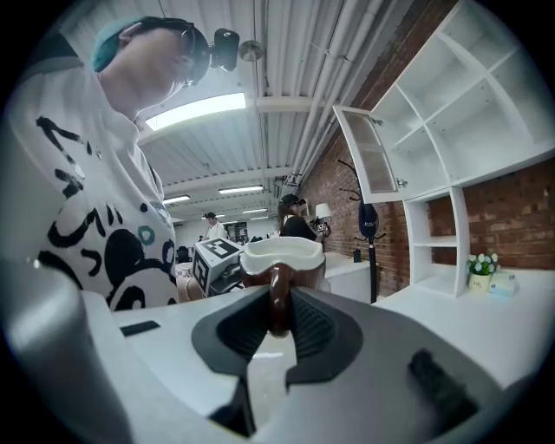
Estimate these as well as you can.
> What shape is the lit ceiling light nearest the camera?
It is a long rectangle.
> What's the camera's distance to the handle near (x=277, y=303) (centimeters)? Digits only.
9
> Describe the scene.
A gripper holds a brown and white object in a bright indoor room with a white ceiling and a brick wall. A person in a white top with black markings stands close on the left, and other people are in the background. On the right are white shelves with an open cabinet door and a small pot of flowers on a white surface.
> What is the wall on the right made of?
The wall is made of reddish-brown brick.
